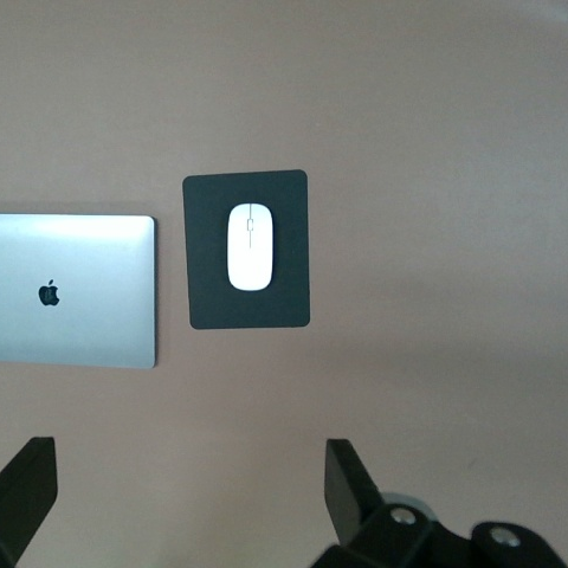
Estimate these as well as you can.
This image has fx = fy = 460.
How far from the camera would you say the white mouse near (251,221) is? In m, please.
approximately 0.604 m
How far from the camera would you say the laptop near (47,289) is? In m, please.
approximately 0.646 m
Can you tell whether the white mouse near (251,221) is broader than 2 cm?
yes
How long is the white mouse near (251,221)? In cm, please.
approximately 11.4 cm
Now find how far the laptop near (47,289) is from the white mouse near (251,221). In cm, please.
approximately 30.0 cm
